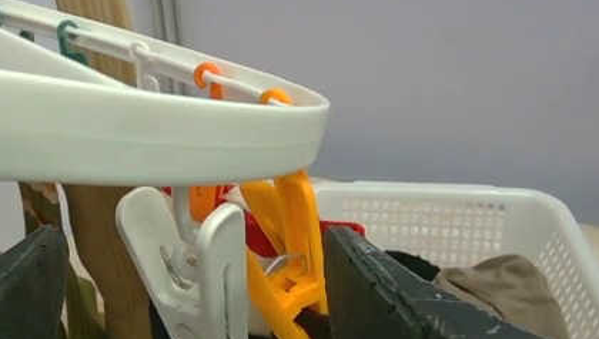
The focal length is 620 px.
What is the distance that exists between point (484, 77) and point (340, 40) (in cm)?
18.6

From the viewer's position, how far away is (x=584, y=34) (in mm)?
749

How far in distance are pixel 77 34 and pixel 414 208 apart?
45.3 cm

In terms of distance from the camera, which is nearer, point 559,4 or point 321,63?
point 559,4

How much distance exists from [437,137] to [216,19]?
35.1cm

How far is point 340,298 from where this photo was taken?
5.28 inches

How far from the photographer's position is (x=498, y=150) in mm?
853

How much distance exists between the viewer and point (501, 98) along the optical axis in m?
0.818

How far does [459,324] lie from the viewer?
3.67 inches

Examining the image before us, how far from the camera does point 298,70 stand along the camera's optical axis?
889 millimetres

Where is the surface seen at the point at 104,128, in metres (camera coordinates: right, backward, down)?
(-0.036, -0.111, -0.008)

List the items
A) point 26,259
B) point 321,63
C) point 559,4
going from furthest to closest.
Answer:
point 321,63, point 559,4, point 26,259

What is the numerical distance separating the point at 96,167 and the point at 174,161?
19 mm

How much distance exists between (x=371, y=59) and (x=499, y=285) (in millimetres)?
366

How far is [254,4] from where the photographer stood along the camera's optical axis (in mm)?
860

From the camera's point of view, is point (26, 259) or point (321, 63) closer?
point (26, 259)

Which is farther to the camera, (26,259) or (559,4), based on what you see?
(559,4)

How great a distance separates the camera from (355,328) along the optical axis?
0.401ft

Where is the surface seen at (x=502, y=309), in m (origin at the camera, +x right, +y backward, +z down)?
(0.174, -0.580, 0.124)

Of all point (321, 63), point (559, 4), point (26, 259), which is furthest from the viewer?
point (321, 63)

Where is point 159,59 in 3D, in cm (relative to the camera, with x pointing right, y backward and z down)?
(-6.9, -29.1, -5.3)

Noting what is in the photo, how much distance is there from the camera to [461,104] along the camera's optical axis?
83.8cm
